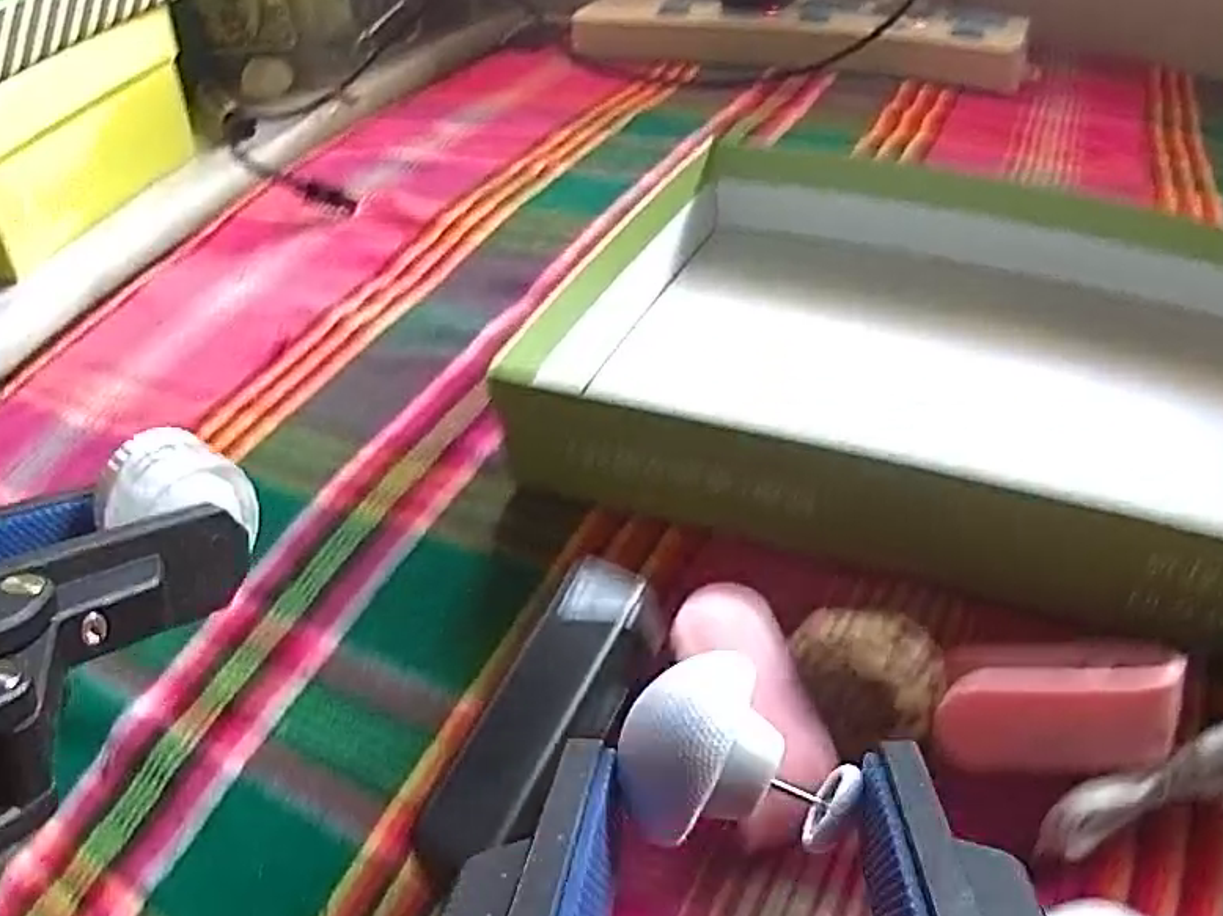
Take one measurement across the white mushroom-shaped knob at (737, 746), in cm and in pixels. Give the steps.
True size ≈ 2.0 cm
Endpoints: (736, 819), (740, 655)
Size in the image = √((740 − 736)² + (819 − 655)²) = 164 px
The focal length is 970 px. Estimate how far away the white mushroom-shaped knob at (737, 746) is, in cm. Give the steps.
Distance = focal length × true size / size in the image = 970 × 2.0 / 164 = 11.8 cm
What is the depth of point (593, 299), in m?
0.260
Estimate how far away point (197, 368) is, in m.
0.296
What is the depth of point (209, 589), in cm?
14.3
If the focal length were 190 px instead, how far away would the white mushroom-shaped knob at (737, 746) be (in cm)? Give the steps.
Distance = focal length × true size / size in the image = 190 × 2.0 / 164 = 2.3 cm
